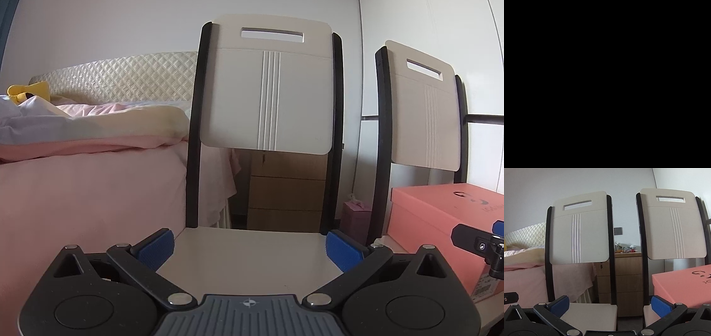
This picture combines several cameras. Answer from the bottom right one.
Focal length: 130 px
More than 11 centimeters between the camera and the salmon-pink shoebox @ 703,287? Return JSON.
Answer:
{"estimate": true}
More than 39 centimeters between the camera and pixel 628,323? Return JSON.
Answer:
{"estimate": true}
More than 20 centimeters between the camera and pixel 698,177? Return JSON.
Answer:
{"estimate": true}
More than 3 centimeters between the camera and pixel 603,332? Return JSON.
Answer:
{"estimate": true}
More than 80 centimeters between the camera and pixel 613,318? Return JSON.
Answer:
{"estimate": false}
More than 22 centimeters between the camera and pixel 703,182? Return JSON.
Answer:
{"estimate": true}
